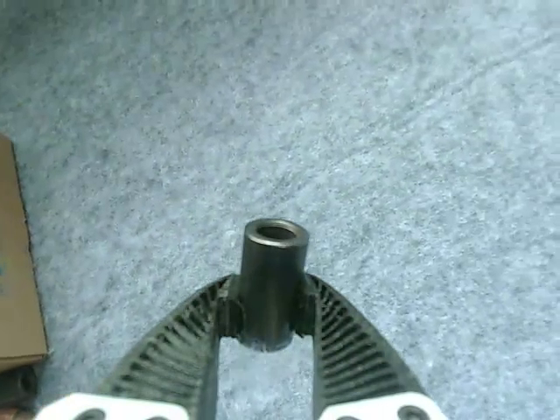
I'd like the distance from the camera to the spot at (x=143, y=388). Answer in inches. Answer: 3.1 in
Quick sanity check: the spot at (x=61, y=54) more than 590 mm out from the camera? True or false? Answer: False
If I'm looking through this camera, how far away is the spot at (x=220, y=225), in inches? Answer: 8.5 in
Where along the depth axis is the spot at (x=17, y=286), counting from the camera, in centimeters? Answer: 21.4 cm
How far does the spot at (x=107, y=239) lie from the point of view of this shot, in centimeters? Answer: 23.0 cm
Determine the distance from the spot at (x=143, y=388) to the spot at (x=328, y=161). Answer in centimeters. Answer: 15.3 cm
